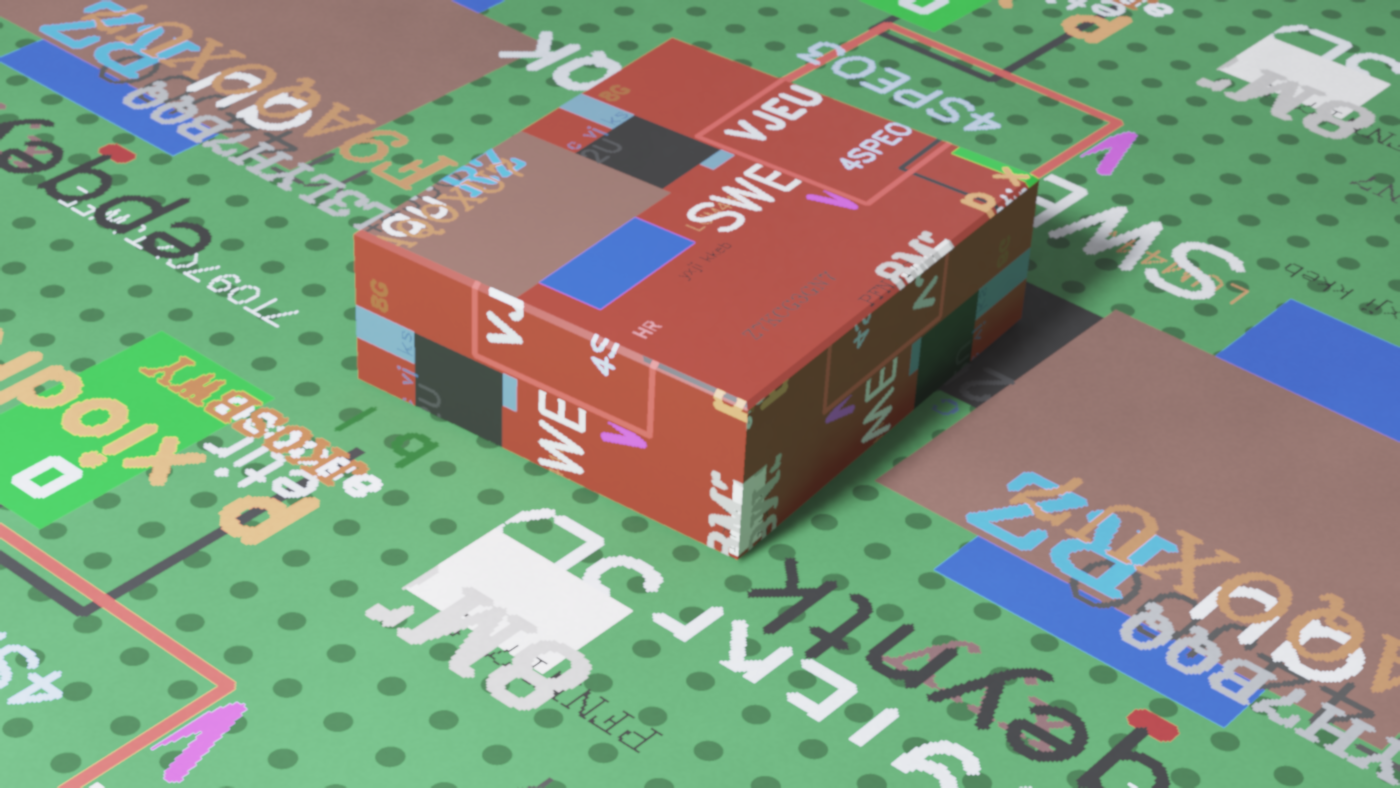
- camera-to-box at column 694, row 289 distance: 0.419 meters
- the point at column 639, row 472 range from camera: 0.415 meters
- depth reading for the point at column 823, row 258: 0.427 meters
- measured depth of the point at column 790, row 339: 0.409 meters
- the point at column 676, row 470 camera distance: 0.410 meters
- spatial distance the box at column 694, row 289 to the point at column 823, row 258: 0.022 meters
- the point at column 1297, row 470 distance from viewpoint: 0.437 meters
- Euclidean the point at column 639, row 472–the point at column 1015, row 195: 0.079 meters
